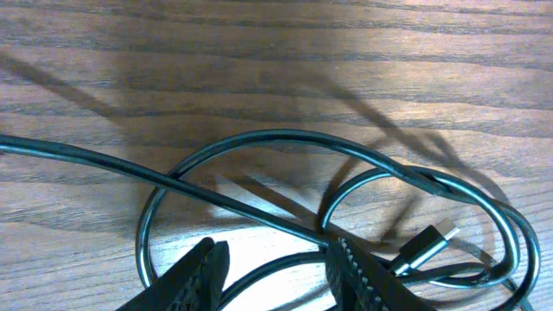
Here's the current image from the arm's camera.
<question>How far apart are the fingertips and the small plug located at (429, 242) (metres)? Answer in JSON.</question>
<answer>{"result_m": 0.069}</answer>
